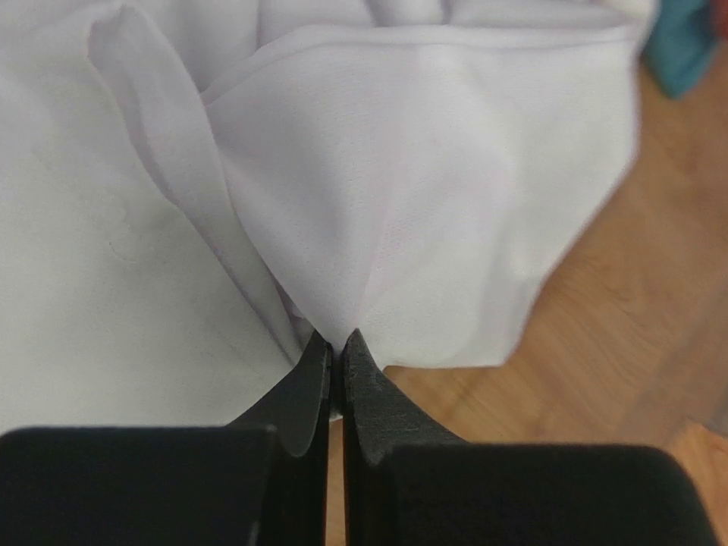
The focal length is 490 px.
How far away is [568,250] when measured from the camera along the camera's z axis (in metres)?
0.26

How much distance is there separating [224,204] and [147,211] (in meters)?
0.03

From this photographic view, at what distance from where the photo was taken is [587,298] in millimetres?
268

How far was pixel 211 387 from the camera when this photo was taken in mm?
171

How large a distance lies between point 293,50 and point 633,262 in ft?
0.74

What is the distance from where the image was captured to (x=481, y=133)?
0.16 meters

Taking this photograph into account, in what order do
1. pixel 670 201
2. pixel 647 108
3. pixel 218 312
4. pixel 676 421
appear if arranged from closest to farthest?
pixel 218 312 < pixel 647 108 < pixel 670 201 < pixel 676 421

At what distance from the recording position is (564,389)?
0.27m

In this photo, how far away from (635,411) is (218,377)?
256 mm

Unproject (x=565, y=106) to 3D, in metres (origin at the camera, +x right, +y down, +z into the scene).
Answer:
(0.072, -0.059, 0.179)

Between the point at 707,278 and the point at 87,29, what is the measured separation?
351 mm

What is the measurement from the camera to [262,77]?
147 millimetres

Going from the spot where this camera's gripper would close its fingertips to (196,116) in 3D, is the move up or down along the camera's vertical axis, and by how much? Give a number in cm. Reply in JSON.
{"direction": "up", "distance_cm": 6.8}

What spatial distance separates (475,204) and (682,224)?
7.73 inches

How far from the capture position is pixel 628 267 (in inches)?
10.98

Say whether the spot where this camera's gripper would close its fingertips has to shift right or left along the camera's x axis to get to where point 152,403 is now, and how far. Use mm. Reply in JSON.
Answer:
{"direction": "left", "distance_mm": 66}

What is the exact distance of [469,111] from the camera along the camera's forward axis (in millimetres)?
161

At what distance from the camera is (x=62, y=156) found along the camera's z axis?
14.5 cm

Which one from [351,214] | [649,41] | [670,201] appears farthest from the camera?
[670,201]

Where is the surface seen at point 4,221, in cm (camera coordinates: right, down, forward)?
(-10.8, -1.6, 14.2)

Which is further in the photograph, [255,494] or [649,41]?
[649,41]

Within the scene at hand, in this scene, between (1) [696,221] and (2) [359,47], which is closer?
(2) [359,47]

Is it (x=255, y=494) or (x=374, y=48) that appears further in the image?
(x=374, y=48)

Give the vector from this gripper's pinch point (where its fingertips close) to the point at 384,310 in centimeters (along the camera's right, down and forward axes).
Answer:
(1.4, -0.9, 0.6)

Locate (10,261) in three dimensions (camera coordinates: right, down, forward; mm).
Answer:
(-108, -4, 145)

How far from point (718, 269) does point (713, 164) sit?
66mm

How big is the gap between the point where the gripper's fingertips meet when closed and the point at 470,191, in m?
0.07
